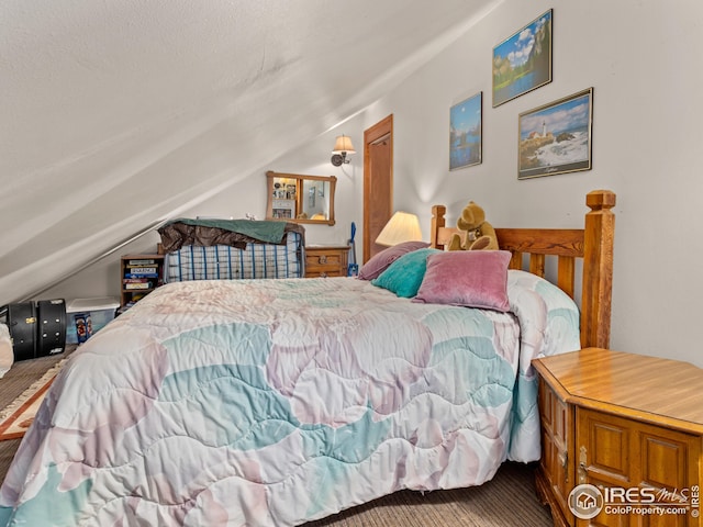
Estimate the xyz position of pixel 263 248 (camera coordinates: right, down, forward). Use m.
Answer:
(-0.84, -0.14, 3.72)

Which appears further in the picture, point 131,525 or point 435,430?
point 435,430

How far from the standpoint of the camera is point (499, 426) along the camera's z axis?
4.97 ft

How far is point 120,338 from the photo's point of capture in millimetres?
1231

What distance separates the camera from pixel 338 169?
4992 mm

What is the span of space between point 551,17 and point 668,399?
1902mm

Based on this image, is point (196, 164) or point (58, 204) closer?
point (58, 204)

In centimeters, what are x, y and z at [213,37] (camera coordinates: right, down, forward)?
(-22, -35, 62)

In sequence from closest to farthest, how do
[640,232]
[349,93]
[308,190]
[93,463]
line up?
[93,463], [640,232], [349,93], [308,190]

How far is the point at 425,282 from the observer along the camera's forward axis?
1873mm

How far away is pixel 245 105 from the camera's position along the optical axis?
1.18 metres

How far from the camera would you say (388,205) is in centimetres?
420

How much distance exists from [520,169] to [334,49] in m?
1.56

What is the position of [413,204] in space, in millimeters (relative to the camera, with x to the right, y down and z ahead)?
(571, -541, 3623)

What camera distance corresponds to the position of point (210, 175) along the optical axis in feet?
7.69

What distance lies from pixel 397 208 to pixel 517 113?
5.73 feet

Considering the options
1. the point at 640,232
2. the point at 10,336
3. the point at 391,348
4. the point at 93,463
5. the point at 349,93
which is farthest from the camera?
the point at 10,336

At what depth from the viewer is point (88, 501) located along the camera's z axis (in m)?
1.06

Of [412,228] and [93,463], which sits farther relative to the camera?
[412,228]

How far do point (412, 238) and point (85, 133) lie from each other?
9.25 ft

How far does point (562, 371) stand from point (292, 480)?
999 mm

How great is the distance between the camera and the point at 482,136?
8.61 ft

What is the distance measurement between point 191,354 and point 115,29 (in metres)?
0.97
